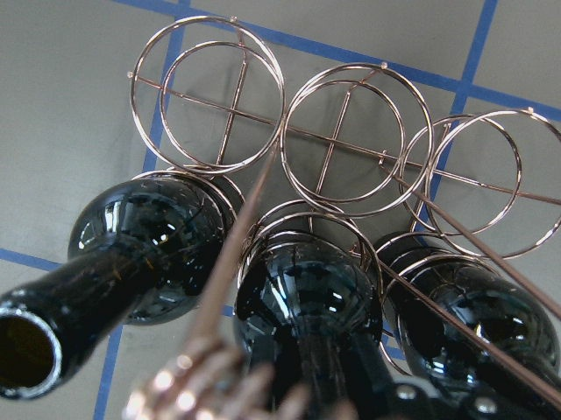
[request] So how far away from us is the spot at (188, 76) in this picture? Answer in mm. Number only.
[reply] 331
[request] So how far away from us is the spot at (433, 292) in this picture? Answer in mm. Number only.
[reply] 219
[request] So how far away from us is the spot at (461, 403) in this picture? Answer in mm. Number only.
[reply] 105
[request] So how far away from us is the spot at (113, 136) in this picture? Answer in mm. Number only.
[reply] 341
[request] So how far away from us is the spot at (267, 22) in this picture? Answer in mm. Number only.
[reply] 322
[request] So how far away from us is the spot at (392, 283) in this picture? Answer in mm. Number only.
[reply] 253
